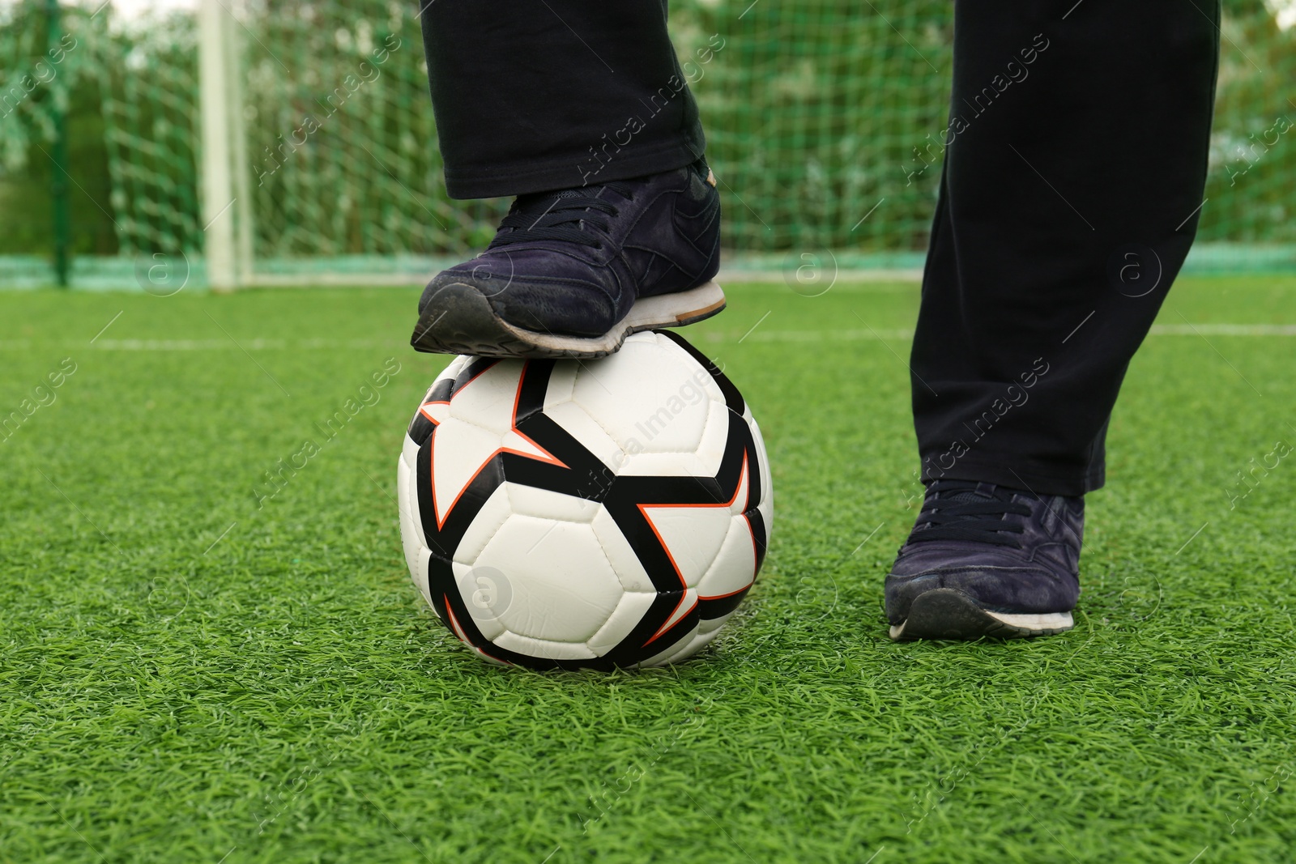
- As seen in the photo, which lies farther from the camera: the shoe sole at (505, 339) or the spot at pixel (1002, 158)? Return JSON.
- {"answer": "spot at pixel (1002, 158)"}
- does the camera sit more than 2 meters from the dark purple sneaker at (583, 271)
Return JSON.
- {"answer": false}
